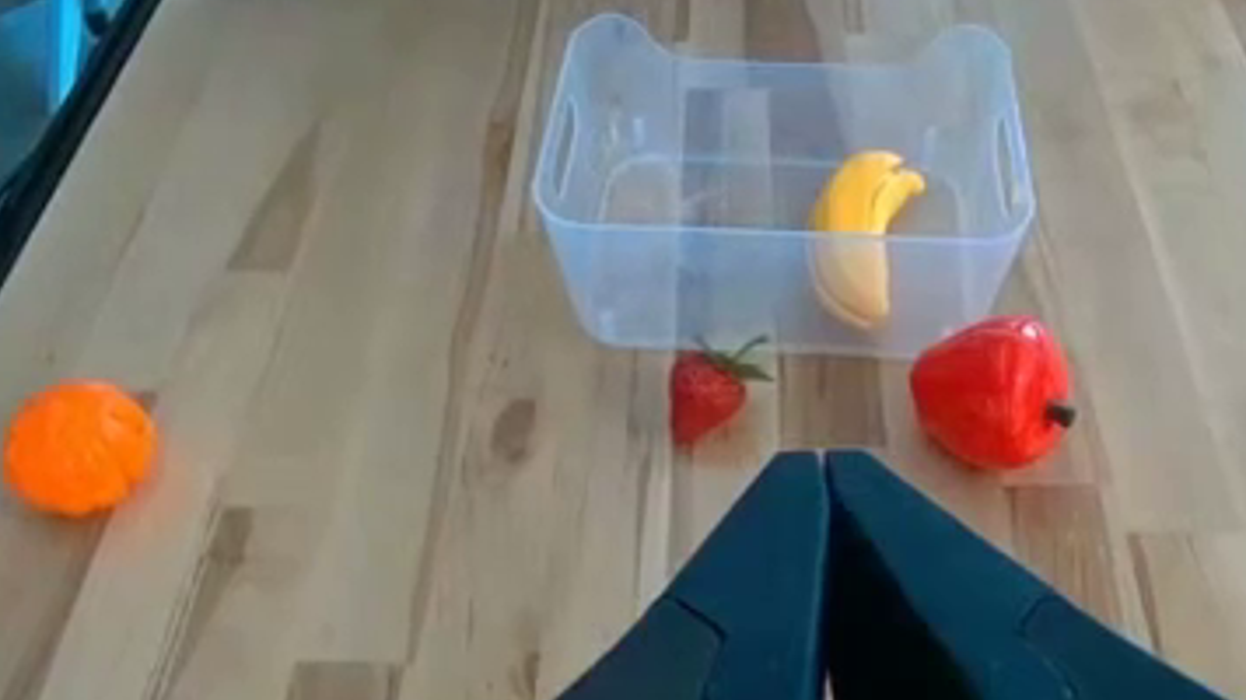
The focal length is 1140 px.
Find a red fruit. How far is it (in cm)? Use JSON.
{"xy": [988, 376], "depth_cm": 43.5}
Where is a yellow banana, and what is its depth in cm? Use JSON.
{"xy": [869, 190], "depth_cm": 49.5}
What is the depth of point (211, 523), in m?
0.441
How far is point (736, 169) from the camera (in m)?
0.572
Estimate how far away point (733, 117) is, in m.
0.597
